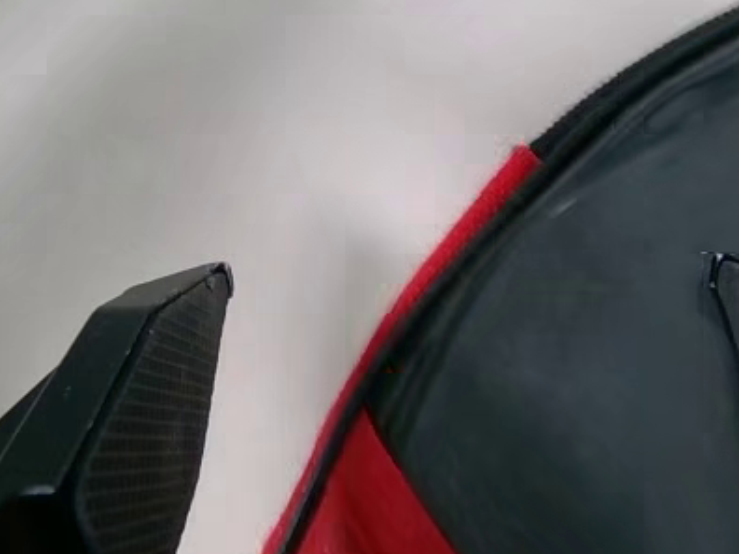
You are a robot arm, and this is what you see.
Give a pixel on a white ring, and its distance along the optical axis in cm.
There isn't a white ring in this view.
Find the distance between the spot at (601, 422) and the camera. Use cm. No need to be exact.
10 centimeters.
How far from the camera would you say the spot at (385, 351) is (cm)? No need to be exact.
11 centimeters.
